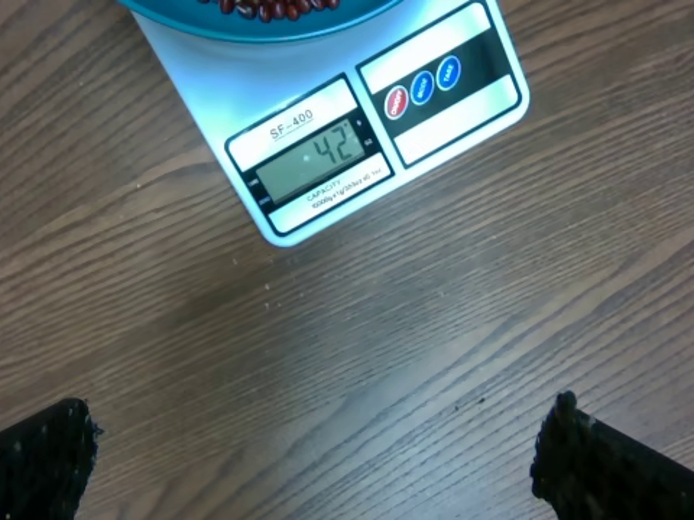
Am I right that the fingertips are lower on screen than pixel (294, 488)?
no
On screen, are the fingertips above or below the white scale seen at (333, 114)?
below
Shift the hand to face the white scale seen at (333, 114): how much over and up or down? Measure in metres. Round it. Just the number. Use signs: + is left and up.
(0.00, 0.04)
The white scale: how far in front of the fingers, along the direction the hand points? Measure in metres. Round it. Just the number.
0.17
